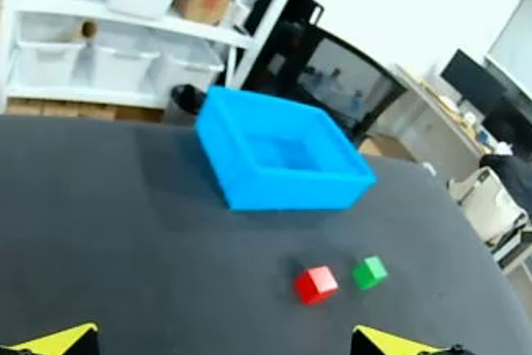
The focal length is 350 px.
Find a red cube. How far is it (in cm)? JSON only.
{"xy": [314, 285], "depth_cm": 34.7}
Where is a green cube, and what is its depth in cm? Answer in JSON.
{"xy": [368, 273], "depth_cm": 40.3}
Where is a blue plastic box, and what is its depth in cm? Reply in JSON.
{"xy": [278, 153], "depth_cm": 54.2}
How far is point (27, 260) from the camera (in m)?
0.252
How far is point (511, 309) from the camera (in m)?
0.587
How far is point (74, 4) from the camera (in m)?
1.066
